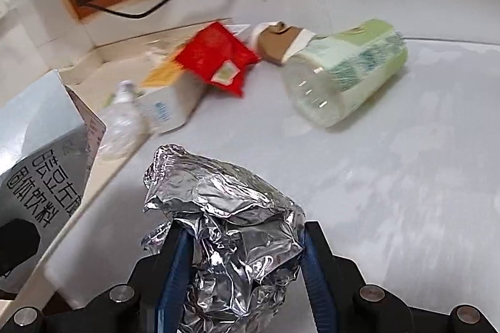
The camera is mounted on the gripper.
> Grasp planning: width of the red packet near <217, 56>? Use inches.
roughly 3 in
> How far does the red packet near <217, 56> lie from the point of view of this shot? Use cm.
roughly 37 cm
